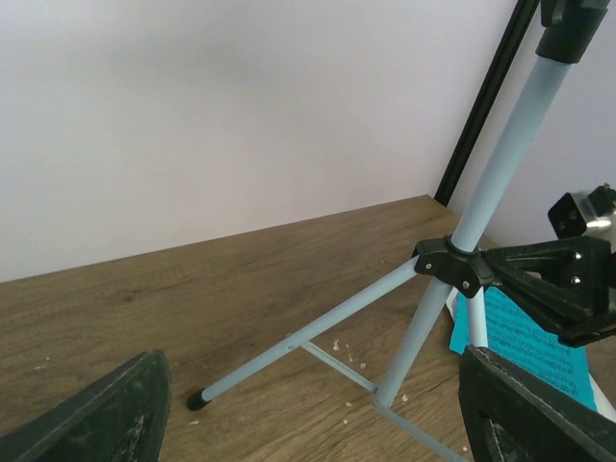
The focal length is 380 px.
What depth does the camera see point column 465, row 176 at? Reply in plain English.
The depth of point column 465, row 176 is 94.2cm.
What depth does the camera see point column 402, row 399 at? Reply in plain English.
The depth of point column 402, row 399 is 48.2cm.
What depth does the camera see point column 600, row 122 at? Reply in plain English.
The depth of point column 600, row 122 is 68.2cm.
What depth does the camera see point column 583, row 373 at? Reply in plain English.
The depth of point column 583, row 373 is 56.5cm.
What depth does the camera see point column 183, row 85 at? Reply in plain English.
The depth of point column 183, row 85 is 50.0cm.
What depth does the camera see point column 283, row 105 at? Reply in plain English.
The depth of point column 283, row 105 is 59.8cm.
